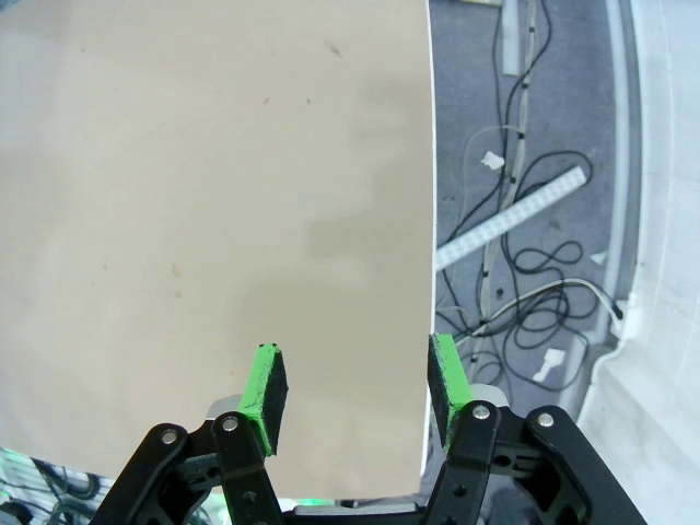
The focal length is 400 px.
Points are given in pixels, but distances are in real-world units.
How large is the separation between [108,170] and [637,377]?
1.45m

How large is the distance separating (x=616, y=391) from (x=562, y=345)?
300 mm

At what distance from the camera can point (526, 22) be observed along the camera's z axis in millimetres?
926

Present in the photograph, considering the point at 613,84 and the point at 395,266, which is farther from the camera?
the point at 613,84

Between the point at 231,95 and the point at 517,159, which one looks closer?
the point at 231,95

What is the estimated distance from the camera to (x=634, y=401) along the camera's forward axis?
1.02 m

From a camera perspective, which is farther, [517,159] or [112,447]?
[517,159]

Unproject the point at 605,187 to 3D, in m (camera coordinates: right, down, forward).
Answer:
(0.787, -0.263, 1.005)

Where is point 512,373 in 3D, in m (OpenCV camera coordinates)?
(0.542, 0.317, 1.183)

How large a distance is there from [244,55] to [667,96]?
4.017ft

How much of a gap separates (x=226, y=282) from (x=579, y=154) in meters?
1.09

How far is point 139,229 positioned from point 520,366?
3.855ft

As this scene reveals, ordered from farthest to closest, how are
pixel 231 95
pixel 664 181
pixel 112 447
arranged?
pixel 664 181, pixel 112 447, pixel 231 95

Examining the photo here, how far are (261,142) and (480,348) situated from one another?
1.05 meters

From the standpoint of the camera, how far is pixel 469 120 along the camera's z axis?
1027 mm

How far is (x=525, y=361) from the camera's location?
3.827 ft

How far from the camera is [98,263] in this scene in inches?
14.17

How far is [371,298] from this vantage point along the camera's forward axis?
32.0cm

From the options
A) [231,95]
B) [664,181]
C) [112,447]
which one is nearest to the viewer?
[231,95]

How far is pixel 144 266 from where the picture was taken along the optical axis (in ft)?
1.15

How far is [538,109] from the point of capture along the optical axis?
3.234 ft

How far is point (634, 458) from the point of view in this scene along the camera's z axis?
980 millimetres

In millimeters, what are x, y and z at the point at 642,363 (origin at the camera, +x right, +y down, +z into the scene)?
(962, 286, 1011)
